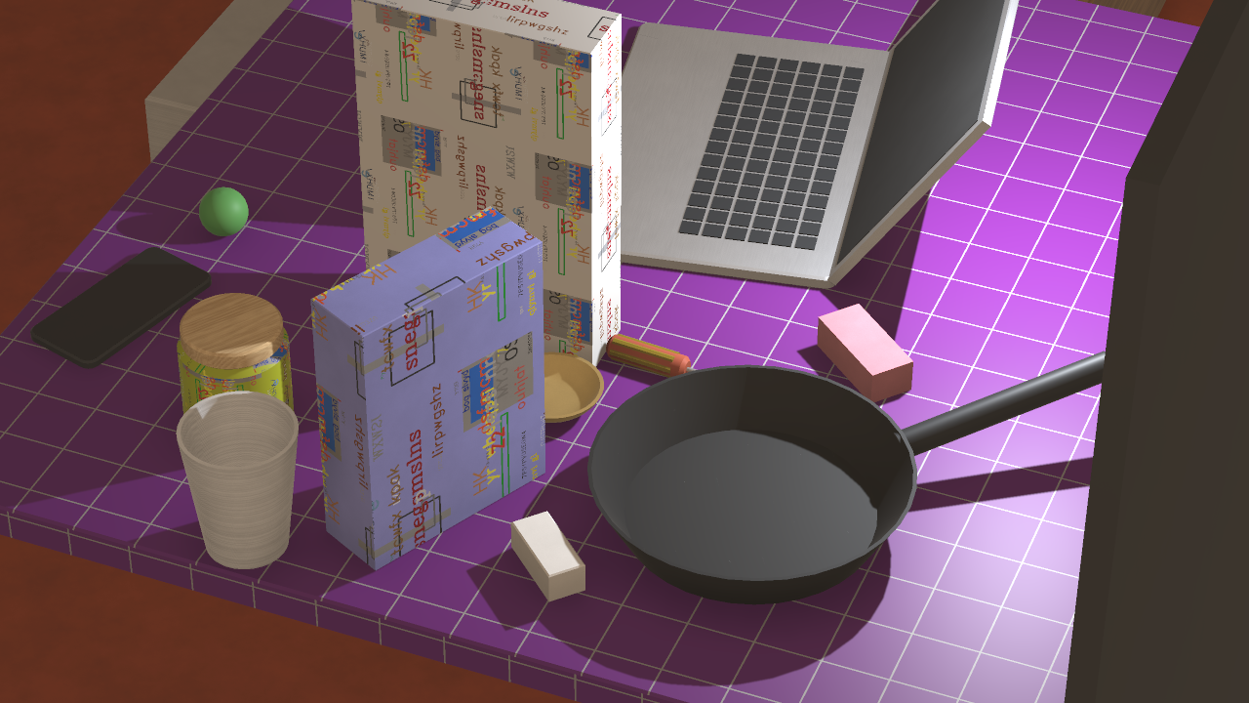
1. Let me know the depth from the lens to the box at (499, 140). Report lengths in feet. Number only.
8
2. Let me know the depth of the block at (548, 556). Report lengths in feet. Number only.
8
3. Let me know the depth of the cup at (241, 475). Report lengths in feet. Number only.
8
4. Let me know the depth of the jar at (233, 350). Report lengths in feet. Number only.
8
